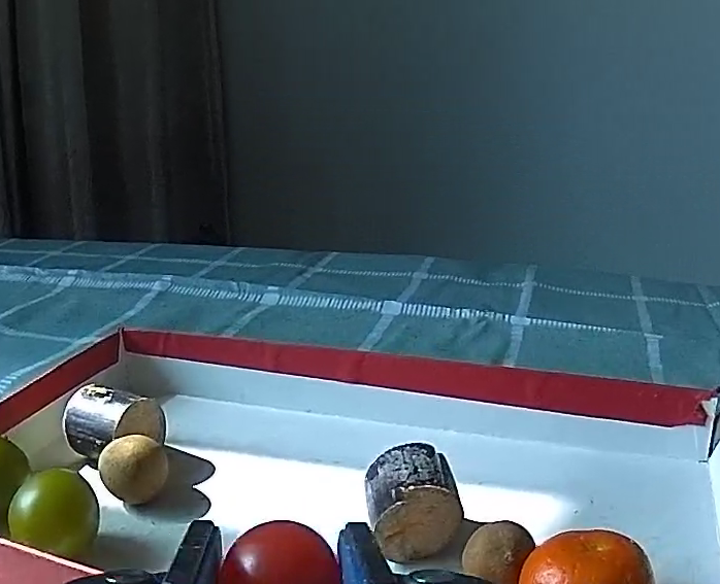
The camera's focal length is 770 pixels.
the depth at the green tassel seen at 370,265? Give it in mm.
can't see any green tassel
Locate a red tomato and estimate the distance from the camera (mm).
279,582, 125 millimeters
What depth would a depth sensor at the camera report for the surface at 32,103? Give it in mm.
around 1055 millimeters
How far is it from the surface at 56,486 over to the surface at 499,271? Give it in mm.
around 459 millimeters
